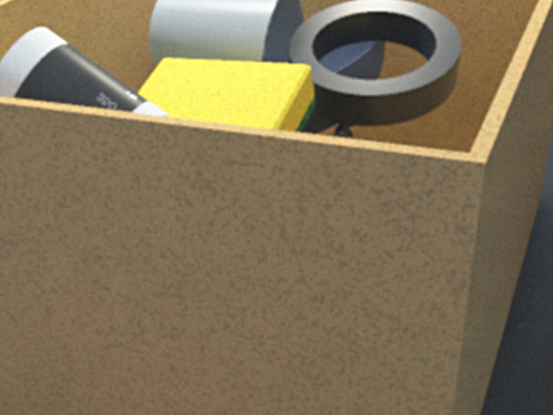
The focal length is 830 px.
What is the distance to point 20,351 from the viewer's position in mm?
418

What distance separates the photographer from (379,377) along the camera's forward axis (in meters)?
0.34

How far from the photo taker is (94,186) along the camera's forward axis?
0.35m

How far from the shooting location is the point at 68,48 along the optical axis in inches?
16.09

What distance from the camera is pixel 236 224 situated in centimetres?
32.9

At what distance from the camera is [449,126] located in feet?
2.32

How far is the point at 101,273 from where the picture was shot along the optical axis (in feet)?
1.21

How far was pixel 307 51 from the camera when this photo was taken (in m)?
0.55

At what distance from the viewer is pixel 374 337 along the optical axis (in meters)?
0.33
